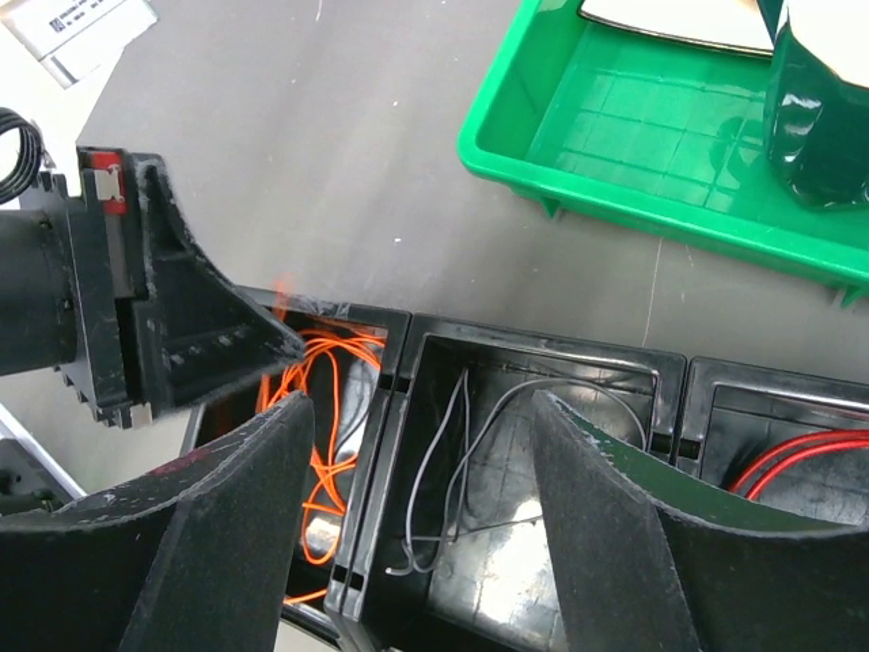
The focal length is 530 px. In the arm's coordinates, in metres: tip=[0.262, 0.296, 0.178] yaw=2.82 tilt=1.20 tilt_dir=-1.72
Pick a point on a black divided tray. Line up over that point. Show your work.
Black divided tray: pixel (212, 420)
Where the gripper would land: (540, 446)
Gap right in the picture: about -0.171 m
Gap up in the picture: about 0.013 m
Picture right, in the arm's axes = (cos(yaw), sin(yaw)) = (cos(2.82), sin(2.82)) = (-0.949, 0.316)
Picture up, in the arm's axes = (-sin(yaw), cos(yaw)) = (-0.316, -0.949)
Move = gap right * picture right + gap up * picture up = -0.171 * (-0.949, 0.316) + 0.013 * (-0.316, -0.949) = (0.158, -0.066) m
New position = tip + move = (0.262, 0.296) + (0.158, -0.066) = (0.420, 0.230) m
Distance to move = sqrt(0.158^2 + (-0.066)^2) = 0.171 m
Lined up to begin with (within 0.02 m)? 0.171 >= 0.02, so no
